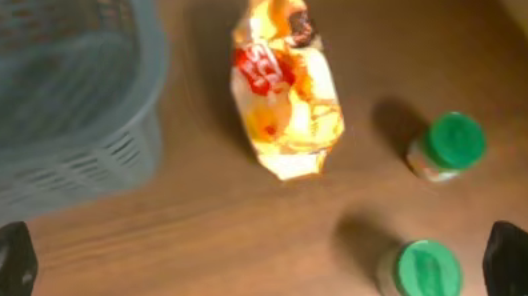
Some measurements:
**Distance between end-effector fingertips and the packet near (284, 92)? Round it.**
About 0.34 m from the packet near (284, 92).

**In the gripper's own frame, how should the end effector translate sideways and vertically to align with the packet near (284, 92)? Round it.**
Move the gripper 0.02 m right and 0.12 m down.

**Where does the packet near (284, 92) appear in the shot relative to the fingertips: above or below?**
In the shot, the packet near (284, 92) is above the fingertips.

